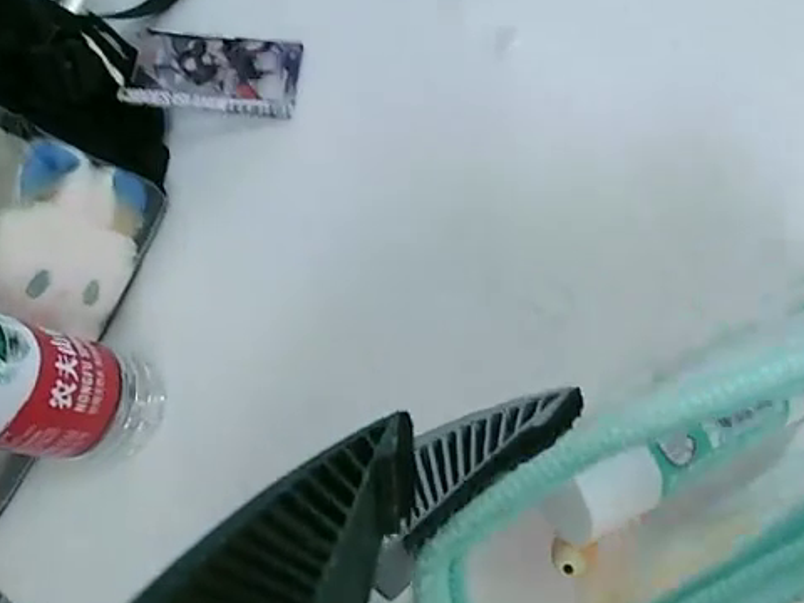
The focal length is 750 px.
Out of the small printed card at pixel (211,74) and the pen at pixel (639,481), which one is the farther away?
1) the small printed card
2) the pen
1
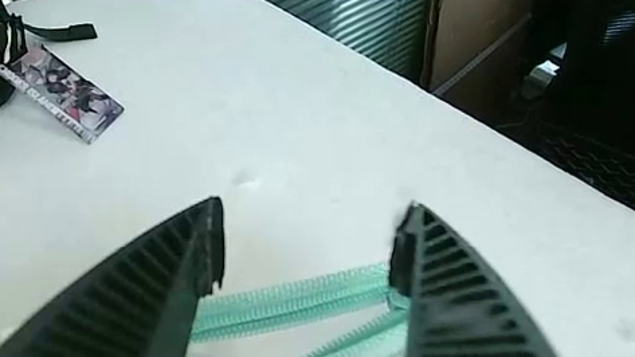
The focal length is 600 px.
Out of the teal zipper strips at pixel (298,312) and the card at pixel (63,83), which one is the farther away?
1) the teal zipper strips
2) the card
2
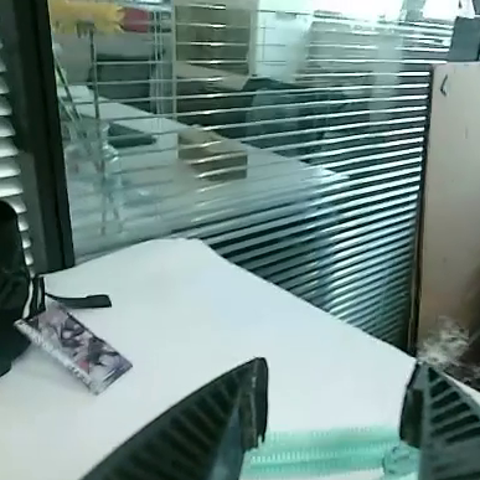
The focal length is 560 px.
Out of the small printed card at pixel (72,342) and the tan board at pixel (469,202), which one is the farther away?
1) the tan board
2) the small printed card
1
